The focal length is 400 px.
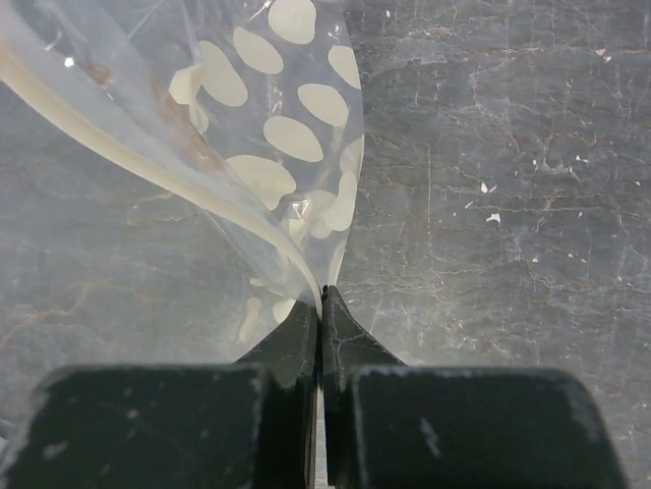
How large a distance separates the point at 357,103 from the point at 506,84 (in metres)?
0.116

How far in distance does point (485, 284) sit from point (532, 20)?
205 mm

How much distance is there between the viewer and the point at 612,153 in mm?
298

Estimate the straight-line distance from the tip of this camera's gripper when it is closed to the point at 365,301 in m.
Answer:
0.192

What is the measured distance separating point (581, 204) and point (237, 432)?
344 millimetres

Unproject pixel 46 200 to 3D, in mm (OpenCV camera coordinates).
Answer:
(-265, -43, 374)

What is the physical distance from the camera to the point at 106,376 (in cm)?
3.4

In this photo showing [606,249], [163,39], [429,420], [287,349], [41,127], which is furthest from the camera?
[41,127]

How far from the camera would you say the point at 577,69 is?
297 mm

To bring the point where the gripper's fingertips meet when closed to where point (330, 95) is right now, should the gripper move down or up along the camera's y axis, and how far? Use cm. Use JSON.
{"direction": "up", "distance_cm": 13.9}

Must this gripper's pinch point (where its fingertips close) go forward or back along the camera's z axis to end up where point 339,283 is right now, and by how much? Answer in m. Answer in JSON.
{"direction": "forward", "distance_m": 0.188}

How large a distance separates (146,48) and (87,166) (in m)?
0.120

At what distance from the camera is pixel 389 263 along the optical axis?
12.99 inches

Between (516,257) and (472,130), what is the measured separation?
0.106 meters

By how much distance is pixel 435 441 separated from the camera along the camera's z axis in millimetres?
31

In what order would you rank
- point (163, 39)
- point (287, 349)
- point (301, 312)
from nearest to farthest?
1. point (287, 349)
2. point (301, 312)
3. point (163, 39)

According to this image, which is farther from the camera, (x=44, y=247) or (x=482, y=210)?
(x=44, y=247)

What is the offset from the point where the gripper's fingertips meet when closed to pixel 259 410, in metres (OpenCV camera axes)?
(-0.004, -0.002, -0.113)

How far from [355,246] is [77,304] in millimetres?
272

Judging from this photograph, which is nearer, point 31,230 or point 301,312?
point 301,312

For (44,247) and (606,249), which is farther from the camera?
(44,247)

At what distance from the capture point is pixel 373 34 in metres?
0.317

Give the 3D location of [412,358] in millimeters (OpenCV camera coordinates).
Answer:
(73, 94, 334)

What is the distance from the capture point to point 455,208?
0.319 meters

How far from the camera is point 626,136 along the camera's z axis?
0.296 meters

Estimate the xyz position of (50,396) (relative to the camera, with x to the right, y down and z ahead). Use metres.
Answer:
(-0.023, 0.013, 0.033)

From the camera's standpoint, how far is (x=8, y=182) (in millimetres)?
378
